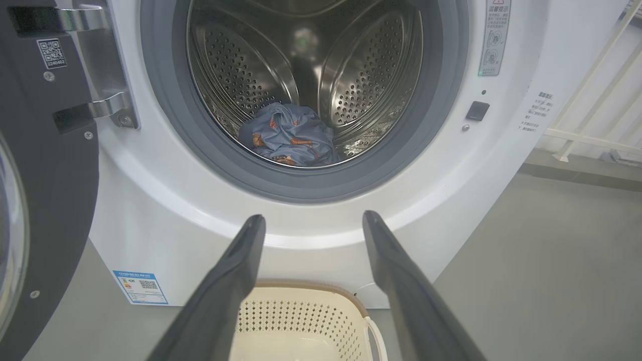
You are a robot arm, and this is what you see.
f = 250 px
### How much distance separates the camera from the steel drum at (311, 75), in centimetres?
Close to 54.2 cm.

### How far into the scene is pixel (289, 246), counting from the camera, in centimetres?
About 38.0 cm.

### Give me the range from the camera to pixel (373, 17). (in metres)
It's roughly 0.483 m from the lens.

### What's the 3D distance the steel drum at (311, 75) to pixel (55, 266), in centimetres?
I get 50.1 cm.

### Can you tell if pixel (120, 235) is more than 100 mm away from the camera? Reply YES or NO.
YES.

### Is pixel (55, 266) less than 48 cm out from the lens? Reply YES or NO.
YES.

